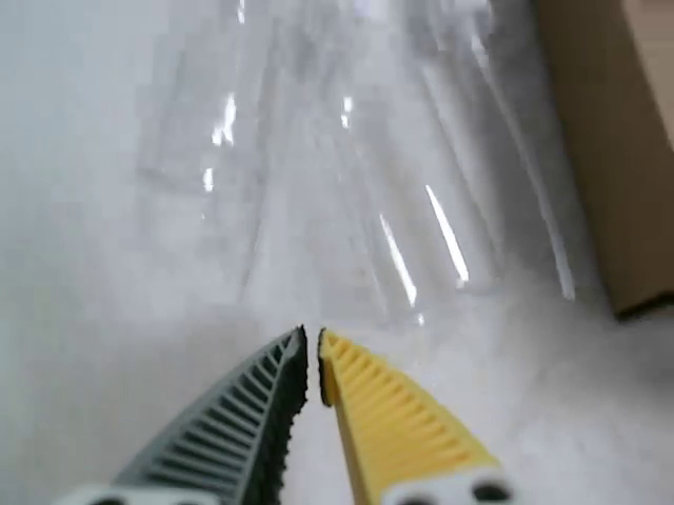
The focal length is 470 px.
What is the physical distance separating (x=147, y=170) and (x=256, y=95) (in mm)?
62

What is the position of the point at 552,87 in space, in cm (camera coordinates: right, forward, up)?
(9.5, 21.2, 7.4)

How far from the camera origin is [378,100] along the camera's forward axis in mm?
219

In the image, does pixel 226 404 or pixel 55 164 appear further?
pixel 55 164

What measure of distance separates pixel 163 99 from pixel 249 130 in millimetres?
46

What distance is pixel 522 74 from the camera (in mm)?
216

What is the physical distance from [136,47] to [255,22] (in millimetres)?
60

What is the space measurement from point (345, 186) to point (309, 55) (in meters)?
0.07

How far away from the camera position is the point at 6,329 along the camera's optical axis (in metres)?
0.20

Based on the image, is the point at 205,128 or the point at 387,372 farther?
the point at 205,128

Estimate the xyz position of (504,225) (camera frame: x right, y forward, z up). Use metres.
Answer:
(0.069, 0.198, 0.012)

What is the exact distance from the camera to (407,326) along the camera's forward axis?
0.19m

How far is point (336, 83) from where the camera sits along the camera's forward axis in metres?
0.22

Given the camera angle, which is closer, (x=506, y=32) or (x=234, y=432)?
(x=234, y=432)

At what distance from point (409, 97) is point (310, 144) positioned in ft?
0.17

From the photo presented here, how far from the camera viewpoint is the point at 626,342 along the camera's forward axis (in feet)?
0.59

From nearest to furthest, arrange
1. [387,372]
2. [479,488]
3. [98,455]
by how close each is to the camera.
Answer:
[479,488], [387,372], [98,455]

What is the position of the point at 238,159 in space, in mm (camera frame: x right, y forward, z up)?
(-46, 218, 44)

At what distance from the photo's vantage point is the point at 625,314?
183 millimetres

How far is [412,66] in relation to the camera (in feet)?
0.73

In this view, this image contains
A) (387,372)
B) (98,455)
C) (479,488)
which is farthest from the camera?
(98,455)

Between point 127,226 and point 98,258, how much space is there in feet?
0.06

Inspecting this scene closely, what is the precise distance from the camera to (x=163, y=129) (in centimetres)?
22.4
